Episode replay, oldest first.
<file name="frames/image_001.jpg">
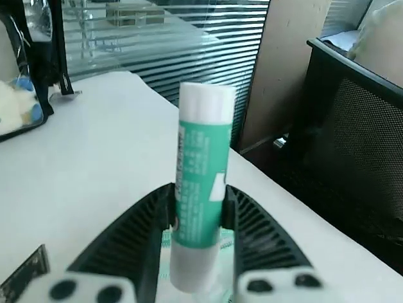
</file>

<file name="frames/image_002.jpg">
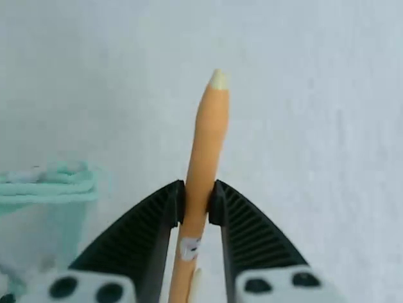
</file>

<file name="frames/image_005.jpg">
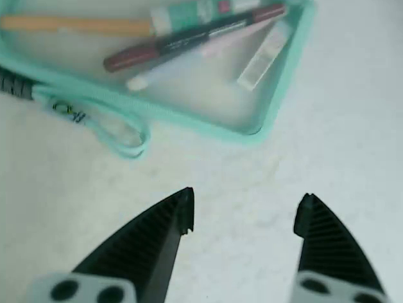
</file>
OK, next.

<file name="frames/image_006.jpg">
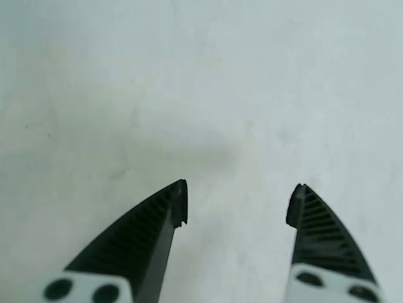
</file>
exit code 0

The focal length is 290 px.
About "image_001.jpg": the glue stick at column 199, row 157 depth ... 0.122m
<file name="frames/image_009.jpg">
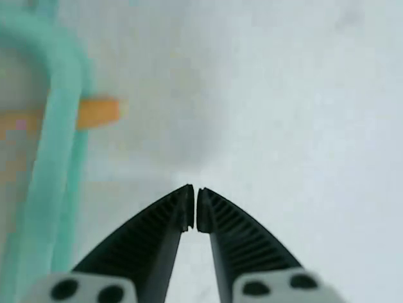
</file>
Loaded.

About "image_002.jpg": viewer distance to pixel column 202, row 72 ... 0.237m
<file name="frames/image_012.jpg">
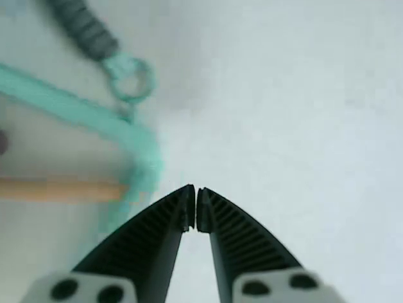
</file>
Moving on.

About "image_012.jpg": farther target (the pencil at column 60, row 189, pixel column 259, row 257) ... the pencil at column 60, row 189
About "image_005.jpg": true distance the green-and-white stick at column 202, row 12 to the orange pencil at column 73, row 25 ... 0.100m
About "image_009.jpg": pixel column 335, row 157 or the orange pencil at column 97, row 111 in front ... the orange pencil at column 97, row 111
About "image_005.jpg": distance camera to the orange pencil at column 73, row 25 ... 0.222m
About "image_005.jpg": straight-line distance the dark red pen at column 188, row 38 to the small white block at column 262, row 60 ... 0.066m
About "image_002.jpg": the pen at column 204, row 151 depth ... 0.122m
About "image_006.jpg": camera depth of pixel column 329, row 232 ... 0.101m
